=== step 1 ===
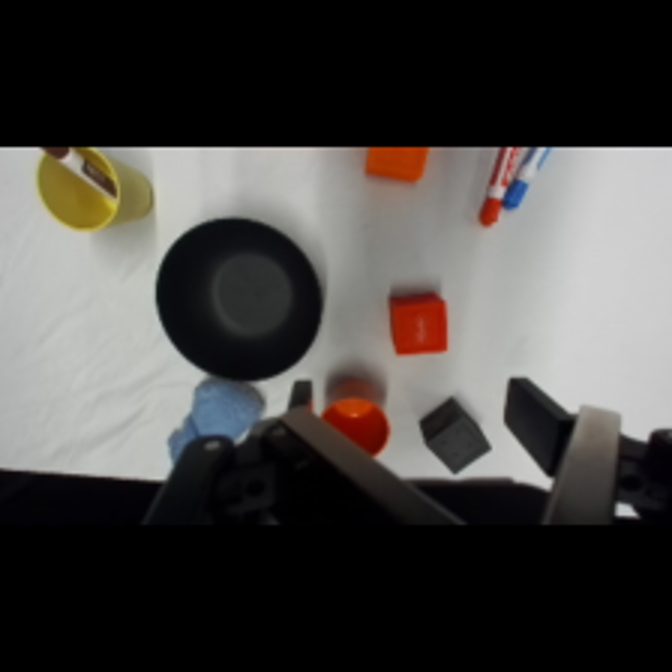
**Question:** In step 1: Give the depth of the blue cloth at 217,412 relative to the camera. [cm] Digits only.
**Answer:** 43.5

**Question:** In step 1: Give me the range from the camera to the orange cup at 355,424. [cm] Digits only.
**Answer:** 46.0

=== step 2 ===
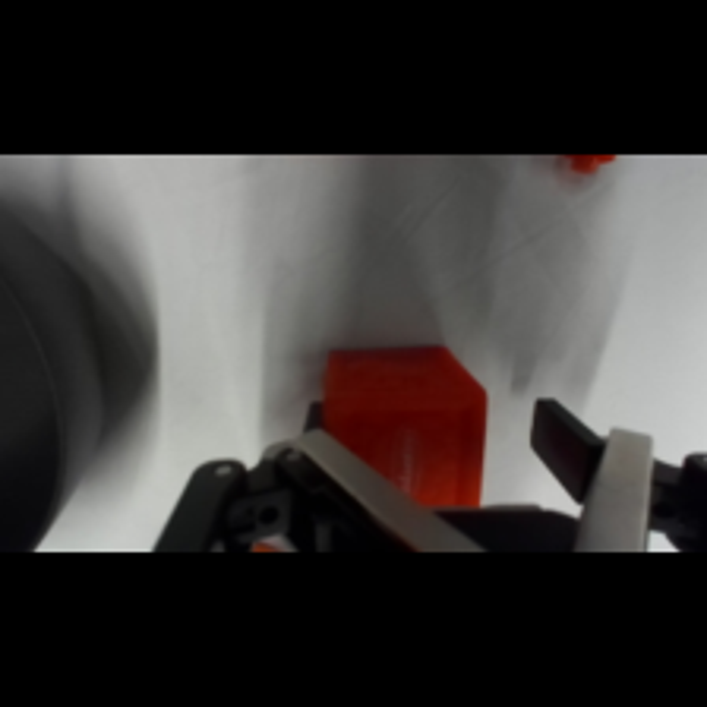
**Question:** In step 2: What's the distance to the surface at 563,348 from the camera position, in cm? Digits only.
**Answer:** 18.0

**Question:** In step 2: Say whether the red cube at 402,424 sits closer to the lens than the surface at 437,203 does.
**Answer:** yes

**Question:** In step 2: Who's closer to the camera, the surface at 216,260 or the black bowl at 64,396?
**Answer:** black bowl at 64,396

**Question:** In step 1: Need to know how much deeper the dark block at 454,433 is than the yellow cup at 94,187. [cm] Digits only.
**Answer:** 7.0

